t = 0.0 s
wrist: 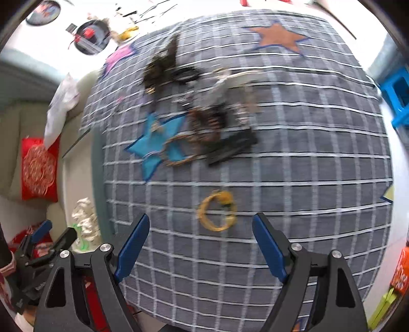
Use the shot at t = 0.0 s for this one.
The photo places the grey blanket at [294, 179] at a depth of 180 mm.
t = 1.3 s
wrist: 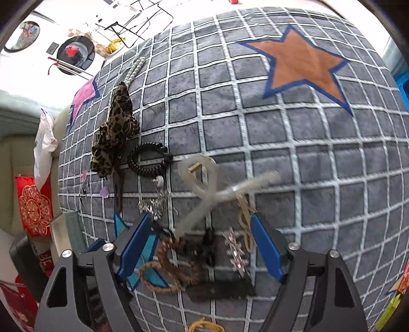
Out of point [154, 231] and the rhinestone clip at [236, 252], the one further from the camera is point [154, 231].
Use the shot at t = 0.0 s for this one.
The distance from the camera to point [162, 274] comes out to 231 mm.
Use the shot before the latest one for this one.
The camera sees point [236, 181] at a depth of 206 mm.
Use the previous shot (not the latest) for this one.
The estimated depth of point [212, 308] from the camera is 195 mm.
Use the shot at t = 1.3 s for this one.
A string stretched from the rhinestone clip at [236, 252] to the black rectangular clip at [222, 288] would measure 47 mm.
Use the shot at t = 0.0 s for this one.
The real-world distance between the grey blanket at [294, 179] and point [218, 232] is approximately 126 mm.
